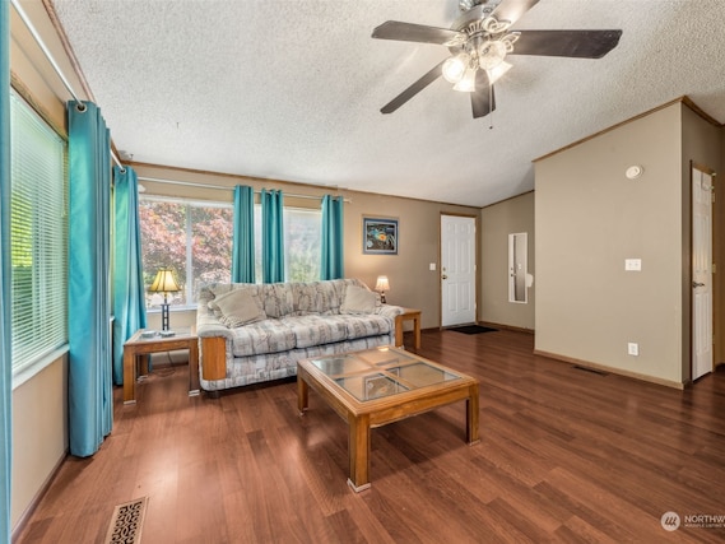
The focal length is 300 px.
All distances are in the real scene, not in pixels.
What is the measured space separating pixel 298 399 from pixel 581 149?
3860 millimetres

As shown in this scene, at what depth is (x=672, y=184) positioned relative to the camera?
2.84 metres

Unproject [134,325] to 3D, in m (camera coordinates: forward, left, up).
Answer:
(2.89, 2.27, -0.53)

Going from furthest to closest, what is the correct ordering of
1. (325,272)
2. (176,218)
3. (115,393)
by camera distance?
(325,272), (176,218), (115,393)

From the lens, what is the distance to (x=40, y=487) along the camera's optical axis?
4.54ft

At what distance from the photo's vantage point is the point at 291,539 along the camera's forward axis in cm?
123

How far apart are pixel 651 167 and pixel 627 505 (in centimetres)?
292

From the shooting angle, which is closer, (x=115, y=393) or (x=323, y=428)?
(x=323, y=428)

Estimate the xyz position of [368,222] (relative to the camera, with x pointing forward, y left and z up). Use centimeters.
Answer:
(473, -8, 77)

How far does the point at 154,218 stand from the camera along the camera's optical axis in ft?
11.0

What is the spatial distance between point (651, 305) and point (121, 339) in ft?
16.2

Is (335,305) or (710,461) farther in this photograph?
(335,305)

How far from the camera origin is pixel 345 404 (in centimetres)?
161

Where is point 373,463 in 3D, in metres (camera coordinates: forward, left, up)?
(1.73, -0.06, -1.09)

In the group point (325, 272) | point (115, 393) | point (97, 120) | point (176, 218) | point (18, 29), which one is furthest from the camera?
point (325, 272)

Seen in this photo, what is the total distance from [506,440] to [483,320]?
4128 millimetres

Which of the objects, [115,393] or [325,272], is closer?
[115,393]

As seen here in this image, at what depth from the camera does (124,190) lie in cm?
286

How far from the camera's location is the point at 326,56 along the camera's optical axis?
6.71 ft

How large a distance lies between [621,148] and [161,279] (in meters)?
4.67

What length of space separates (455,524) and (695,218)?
351cm

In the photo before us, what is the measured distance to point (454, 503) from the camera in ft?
4.73

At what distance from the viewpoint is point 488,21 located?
5.02 feet
